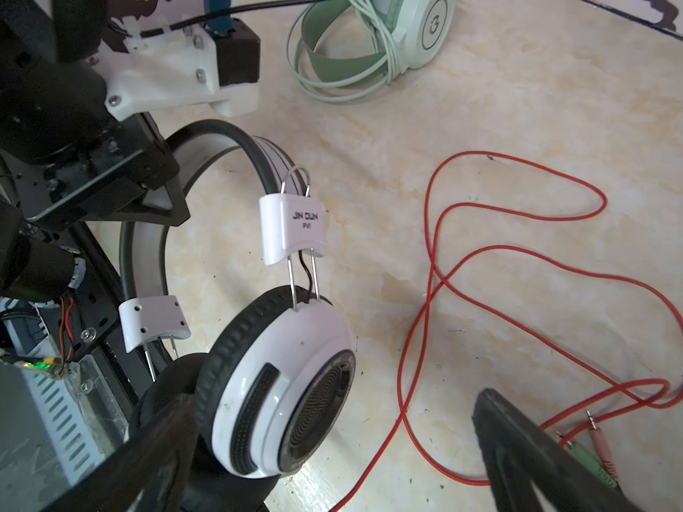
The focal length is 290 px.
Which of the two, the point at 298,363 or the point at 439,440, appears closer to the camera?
the point at 298,363

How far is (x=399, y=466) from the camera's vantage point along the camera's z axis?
0.264m

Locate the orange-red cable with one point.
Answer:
(433,248)

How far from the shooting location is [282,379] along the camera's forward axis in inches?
5.24

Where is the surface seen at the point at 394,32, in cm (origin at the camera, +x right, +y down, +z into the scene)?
(6.4, -25.4, 33.8)

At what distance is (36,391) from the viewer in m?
0.312

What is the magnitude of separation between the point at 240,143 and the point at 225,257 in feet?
0.673

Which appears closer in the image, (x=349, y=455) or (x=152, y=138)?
(x=152, y=138)

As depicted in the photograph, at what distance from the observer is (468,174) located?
344 mm

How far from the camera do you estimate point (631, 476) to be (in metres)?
0.247

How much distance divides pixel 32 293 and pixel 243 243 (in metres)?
0.225

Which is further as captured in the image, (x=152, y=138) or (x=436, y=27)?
(x=436, y=27)

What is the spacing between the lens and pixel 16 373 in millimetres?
320

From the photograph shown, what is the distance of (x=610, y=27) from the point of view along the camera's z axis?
389 mm

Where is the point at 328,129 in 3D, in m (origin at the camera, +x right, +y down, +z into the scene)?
(-0.019, -0.163, 0.386)

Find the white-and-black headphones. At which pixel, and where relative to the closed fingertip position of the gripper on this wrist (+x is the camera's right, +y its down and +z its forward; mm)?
(287, 389), offset (-21, 10, 36)

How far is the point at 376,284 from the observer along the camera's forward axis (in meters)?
0.314

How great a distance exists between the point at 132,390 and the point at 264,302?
0.271 m

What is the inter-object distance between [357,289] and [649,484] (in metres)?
0.275
